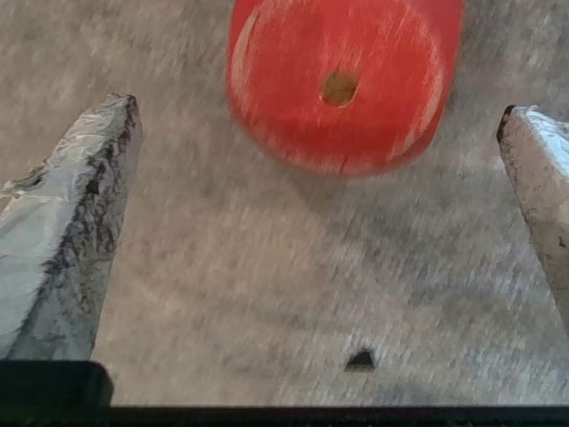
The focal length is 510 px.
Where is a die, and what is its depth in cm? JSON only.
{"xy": [344, 56], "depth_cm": 11.9}
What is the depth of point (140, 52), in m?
0.185
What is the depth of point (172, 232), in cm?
21.6
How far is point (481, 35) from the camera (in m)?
0.162
